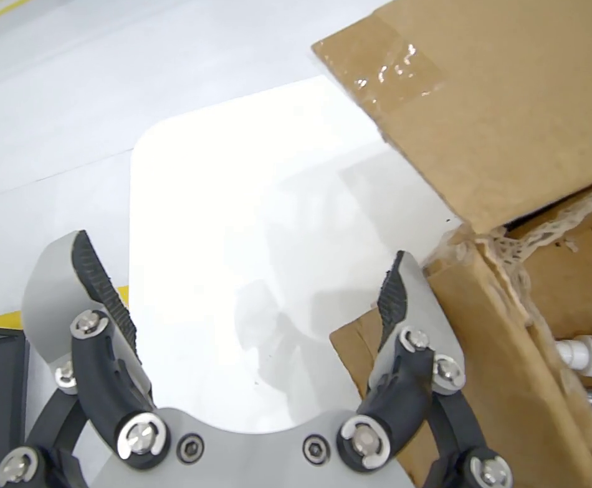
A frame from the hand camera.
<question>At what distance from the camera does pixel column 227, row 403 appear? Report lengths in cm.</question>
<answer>23 cm, roughly.</answer>
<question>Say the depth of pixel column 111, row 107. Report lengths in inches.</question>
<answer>The depth is 50 in.</answer>
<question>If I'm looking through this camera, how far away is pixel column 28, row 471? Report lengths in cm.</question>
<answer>Roughly 5 cm.</answer>
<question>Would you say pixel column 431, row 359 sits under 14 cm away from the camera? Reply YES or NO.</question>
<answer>YES</answer>
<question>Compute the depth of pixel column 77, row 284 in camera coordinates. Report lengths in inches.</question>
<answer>Its depth is about 3 in.</answer>
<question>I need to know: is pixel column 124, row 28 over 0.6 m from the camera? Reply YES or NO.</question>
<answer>YES</answer>
